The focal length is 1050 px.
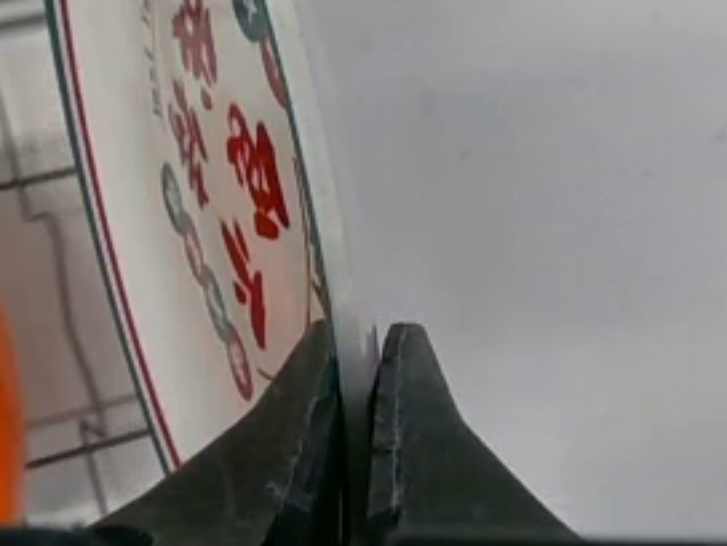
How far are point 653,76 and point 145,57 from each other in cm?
33.2

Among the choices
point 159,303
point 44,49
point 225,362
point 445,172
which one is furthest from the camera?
point 445,172

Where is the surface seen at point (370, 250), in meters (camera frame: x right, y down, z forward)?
(0.003, -0.010, 0.457)

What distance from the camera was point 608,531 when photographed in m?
0.49

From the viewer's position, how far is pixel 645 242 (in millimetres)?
482

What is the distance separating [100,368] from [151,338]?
203mm

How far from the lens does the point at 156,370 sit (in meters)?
0.24

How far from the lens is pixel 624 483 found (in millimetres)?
488

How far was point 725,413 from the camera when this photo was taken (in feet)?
1.63

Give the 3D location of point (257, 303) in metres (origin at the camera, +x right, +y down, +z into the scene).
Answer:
(-0.018, 0.005, 0.186)

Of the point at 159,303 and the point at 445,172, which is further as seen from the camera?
the point at 445,172

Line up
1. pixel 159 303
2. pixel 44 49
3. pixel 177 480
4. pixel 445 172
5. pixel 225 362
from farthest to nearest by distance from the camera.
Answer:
pixel 445 172 > pixel 44 49 > pixel 159 303 > pixel 225 362 > pixel 177 480

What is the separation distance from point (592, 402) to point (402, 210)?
0.13m

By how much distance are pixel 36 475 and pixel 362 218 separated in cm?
17.0

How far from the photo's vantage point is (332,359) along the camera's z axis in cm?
12.5

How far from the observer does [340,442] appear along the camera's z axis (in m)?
0.10

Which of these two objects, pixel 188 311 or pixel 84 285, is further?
pixel 84 285

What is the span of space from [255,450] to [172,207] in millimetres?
126

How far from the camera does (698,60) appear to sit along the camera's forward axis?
0.48 m

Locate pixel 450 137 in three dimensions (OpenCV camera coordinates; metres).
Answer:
(0.039, -0.059, 0.462)

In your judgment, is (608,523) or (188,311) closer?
(188,311)

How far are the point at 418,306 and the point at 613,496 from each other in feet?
0.43

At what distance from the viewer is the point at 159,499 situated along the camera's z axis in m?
0.09
